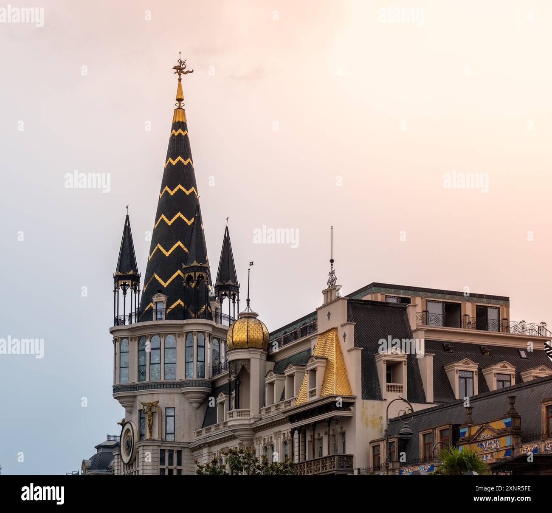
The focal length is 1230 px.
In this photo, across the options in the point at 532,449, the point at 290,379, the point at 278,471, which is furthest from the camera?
the point at 290,379

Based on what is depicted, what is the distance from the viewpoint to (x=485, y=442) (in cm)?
5775

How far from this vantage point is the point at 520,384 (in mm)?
59531

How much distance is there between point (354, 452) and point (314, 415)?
14.7 feet

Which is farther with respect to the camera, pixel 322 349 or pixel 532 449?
pixel 322 349

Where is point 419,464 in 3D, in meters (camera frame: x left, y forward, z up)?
(-7.27, 62.62, -10.56)

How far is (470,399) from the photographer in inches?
2485

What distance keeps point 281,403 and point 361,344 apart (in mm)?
8519

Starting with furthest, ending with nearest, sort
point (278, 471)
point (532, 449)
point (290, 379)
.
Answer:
point (290, 379), point (278, 471), point (532, 449)

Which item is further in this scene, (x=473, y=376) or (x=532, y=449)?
(x=473, y=376)

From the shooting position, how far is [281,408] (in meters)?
79.9

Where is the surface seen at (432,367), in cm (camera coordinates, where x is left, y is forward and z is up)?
(-960, 7556, -677)

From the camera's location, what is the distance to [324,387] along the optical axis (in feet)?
241

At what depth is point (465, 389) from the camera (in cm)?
7606

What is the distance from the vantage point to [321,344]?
76.4m

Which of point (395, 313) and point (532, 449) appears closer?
point (532, 449)

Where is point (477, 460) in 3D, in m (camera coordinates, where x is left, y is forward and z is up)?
(-7.87, 48.31, -8.00)

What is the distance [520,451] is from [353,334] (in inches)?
780

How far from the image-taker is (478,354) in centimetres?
7800

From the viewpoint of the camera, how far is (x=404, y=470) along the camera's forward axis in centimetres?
6359

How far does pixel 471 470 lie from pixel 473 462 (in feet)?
2.35

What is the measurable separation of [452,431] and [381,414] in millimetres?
10840

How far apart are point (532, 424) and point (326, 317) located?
2255cm
